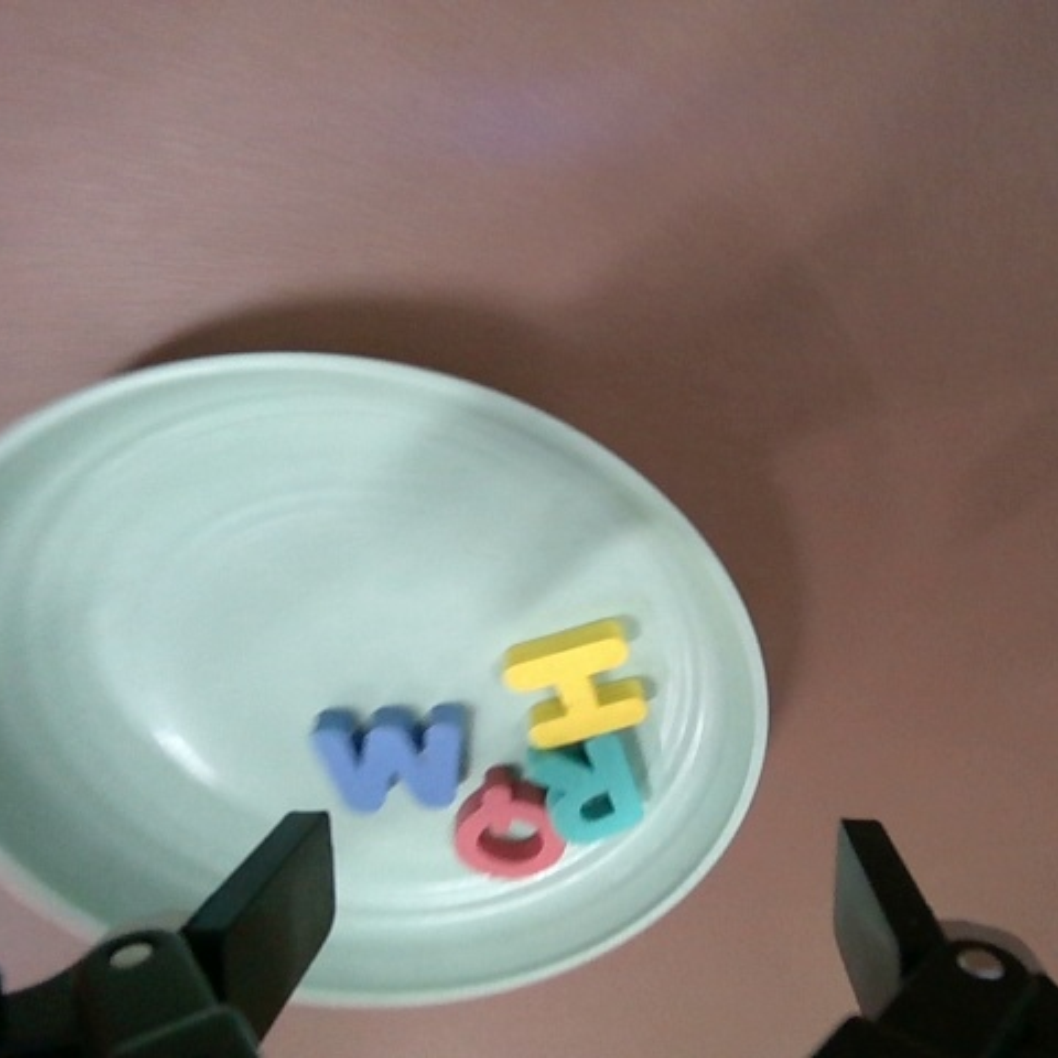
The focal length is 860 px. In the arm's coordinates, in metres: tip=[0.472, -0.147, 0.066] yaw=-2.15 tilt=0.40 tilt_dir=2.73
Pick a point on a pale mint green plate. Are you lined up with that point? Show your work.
Pale mint green plate: at (206, 552)
Going straight down, the gripper lands at: (582, 675)
Gap right in the picture ≈ -0.087 m
Gap up in the picture ≈ 0.036 m
Picture right, in the arm's axes = (cos(yaw), sin(yaw)) = (cos(-2.15), sin(-2.15)) = (-0.547, -0.837)
Picture up, in the arm's axes = (-sin(yaw), cos(yaw)) = (0.837, -0.547)
Move = gap right × picture right + gap up × picture up = -0.087 × (-0.547, -0.837) + 0.036 × (0.837, -0.547) = (0.078, 0.053) m
New position = tip + move = (0.472, -0.147) + (0.078, 0.053) = (0.550, -0.094) m
Distance to move = √(0.078² + 0.053²) = 0.094 m
Lined up (within 0.02 m)? 0.094 ≥ 0.02, so no
